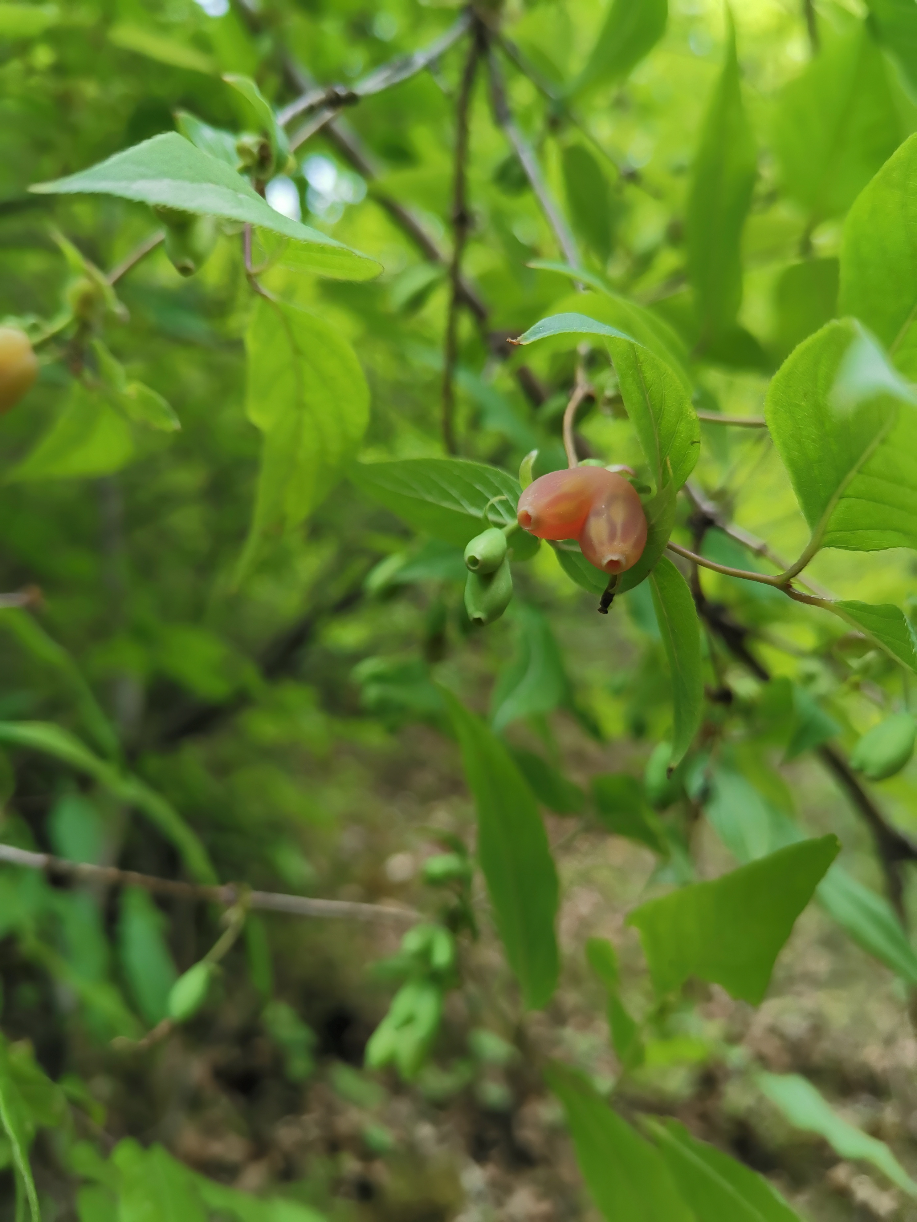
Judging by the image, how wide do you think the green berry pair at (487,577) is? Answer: about 0.6 centimeters
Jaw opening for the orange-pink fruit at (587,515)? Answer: about 1.1 centimeters
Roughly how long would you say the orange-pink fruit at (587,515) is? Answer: about 1.6 centimeters
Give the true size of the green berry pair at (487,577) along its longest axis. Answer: about 1.3 centimeters
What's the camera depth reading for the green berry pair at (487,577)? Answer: about 13.1 centimeters
